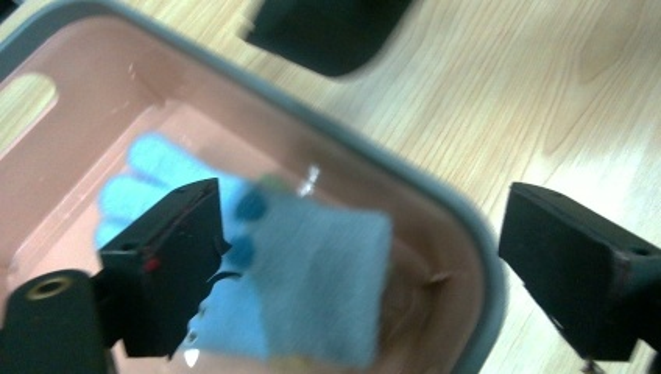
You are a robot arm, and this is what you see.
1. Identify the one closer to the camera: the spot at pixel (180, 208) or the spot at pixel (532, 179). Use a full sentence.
In the depth comparison of the spot at pixel (180, 208) and the spot at pixel (532, 179), the closer one is the spot at pixel (180, 208).
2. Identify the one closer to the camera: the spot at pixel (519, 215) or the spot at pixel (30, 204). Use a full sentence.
In the depth comparison of the spot at pixel (519, 215) and the spot at pixel (30, 204), the closer one is the spot at pixel (519, 215).
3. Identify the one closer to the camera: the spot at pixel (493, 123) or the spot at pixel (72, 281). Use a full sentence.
In the depth comparison of the spot at pixel (493, 123) and the spot at pixel (72, 281), the closer one is the spot at pixel (72, 281).
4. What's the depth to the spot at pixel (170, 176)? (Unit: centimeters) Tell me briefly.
The spot at pixel (170, 176) sits 14.3 centimetres from the camera.
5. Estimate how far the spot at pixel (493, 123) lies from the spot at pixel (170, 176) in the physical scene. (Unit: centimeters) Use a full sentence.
The Euclidean distance from the spot at pixel (170, 176) to the spot at pixel (493, 123) measures 19.2 centimetres.
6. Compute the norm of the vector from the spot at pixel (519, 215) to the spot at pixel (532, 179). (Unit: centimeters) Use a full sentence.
distance from the spot at pixel (519, 215) to the spot at pixel (532, 179) is roughly 13.8 centimetres
